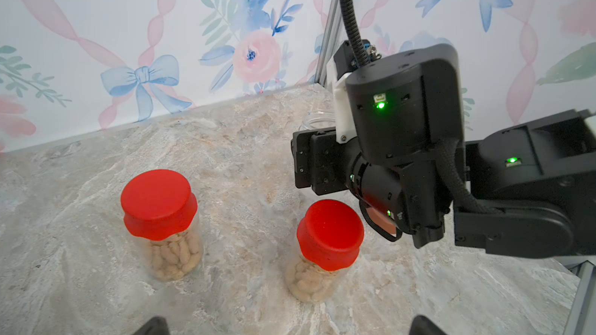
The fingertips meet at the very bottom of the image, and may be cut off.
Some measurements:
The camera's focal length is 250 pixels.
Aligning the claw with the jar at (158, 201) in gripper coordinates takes 12.9 centimeters left and 3.9 centimeters down.
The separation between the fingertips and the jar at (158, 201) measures 20.2 centimeters.
